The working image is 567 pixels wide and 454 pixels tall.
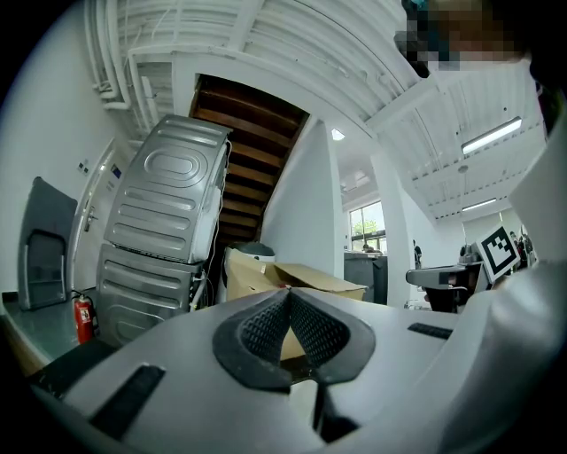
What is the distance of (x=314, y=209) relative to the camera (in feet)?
3.713

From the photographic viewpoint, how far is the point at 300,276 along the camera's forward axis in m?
0.677

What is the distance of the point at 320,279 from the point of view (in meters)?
0.639

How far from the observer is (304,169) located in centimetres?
145.6

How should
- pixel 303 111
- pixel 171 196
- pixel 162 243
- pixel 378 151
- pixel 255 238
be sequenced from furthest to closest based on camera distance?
pixel 255 238 → pixel 378 151 → pixel 303 111 → pixel 171 196 → pixel 162 243

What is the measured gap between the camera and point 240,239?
233.6 cm

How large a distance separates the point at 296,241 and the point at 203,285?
0.898 metres

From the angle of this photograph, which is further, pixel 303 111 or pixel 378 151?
pixel 378 151

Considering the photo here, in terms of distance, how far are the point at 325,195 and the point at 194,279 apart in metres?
1.028

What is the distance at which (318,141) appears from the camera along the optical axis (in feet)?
4.192

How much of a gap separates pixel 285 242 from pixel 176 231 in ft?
3.694

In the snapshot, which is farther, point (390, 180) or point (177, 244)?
point (390, 180)

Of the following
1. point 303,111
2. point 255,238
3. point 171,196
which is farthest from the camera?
point 255,238

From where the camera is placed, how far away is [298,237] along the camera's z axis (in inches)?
50.73

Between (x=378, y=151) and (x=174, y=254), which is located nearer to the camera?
(x=174, y=254)

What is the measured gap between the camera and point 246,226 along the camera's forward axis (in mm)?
2222

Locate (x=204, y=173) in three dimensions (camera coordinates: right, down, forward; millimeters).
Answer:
(-422, -273, 612)

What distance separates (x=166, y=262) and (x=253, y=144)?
5.064 ft

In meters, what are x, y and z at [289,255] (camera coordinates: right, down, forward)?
(0.045, 0.317, 1.372)

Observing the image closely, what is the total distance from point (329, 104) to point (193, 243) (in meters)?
1.606

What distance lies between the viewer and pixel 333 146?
1.147 m

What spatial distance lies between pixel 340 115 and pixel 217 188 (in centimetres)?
140.4

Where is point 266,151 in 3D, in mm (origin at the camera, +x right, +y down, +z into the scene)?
(-239, -951, 1571)
